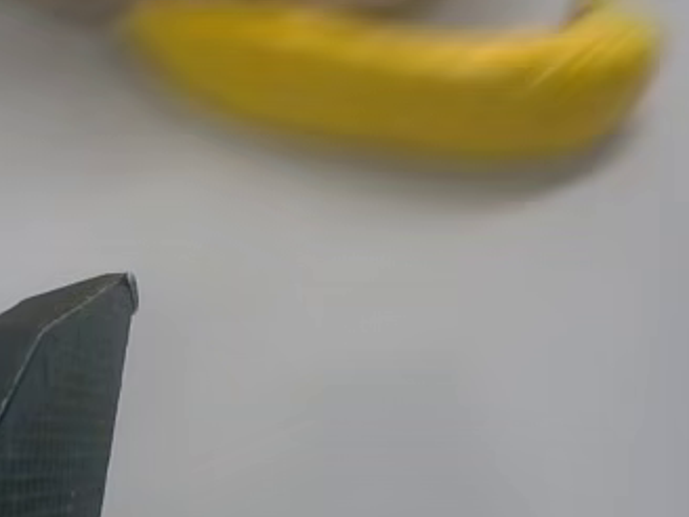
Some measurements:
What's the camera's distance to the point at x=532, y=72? around 197 millimetres
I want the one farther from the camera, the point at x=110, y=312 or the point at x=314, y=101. the point at x=314, y=101
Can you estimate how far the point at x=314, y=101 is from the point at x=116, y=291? around 122 millimetres
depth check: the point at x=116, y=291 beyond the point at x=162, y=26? no
